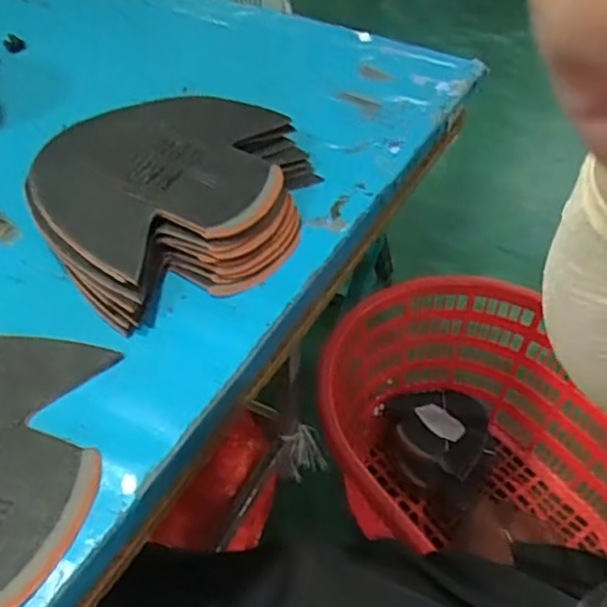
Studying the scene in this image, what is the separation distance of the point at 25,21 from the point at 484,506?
3.204ft

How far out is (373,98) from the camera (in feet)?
1.961

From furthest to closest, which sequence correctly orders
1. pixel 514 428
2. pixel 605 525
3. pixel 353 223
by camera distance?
1. pixel 514 428
2. pixel 605 525
3. pixel 353 223

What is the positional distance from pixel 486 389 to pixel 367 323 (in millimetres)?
304

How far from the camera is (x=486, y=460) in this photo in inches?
45.05

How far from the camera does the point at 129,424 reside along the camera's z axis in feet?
1.134

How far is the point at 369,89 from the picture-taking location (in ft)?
2.013

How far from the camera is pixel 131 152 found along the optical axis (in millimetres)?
458

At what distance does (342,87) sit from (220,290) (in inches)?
11.71

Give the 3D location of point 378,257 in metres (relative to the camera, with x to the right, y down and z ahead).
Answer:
(0.167, -0.103, 1.425)

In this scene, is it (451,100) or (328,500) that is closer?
(451,100)

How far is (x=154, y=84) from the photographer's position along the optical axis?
0.610m

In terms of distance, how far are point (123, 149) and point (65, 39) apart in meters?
0.293

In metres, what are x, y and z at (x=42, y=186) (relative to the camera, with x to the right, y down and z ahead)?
(-0.176, -0.079, 0.435)

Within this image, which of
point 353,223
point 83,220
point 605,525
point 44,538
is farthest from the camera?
point 605,525

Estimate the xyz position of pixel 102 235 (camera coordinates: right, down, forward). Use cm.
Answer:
(-12.4, -4.2, 39.9)

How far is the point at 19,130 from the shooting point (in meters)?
0.554

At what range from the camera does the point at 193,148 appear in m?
0.463

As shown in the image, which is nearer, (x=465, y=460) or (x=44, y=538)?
(x=44, y=538)

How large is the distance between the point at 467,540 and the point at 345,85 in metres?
0.807

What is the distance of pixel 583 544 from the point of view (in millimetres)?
1086

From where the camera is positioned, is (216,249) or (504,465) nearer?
(216,249)

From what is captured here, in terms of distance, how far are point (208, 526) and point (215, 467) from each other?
0.091 metres
